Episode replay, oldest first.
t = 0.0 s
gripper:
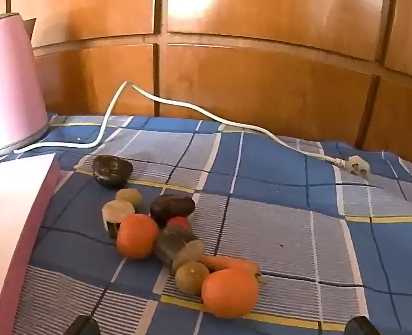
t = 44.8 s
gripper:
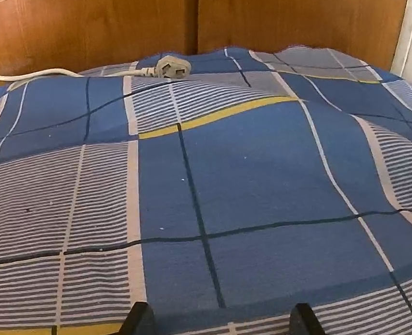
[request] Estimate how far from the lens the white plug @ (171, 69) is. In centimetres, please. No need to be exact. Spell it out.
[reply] thirty-one centimetres
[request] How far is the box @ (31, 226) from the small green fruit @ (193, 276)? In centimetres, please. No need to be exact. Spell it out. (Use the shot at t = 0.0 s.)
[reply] sixteen centimetres
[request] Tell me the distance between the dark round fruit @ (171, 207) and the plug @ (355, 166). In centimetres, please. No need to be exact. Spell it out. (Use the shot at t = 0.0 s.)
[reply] twenty-eight centimetres
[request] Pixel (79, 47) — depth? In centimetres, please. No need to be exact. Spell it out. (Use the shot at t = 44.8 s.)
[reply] thirty-eight centimetres
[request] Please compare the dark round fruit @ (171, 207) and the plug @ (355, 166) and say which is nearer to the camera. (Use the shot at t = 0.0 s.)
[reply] the dark round fruit
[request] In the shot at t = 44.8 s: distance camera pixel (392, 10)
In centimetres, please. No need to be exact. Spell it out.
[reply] forty-one centimetres
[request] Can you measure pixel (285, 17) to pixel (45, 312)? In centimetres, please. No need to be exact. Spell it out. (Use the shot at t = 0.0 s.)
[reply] fifty-one centimetres
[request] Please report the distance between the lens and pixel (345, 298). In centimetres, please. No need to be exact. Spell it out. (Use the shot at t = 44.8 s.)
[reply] twelve centimetres
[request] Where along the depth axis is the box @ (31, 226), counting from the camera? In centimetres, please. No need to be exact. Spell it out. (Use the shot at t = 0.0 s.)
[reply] twenty-four centimetres
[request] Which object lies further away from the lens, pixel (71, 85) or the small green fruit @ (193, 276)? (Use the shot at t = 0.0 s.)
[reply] pixel (71, 85)
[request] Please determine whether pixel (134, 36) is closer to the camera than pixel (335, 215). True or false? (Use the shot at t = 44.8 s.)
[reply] false
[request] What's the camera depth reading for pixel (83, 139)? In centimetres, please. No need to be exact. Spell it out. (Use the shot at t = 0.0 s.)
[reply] forty-six centimetres
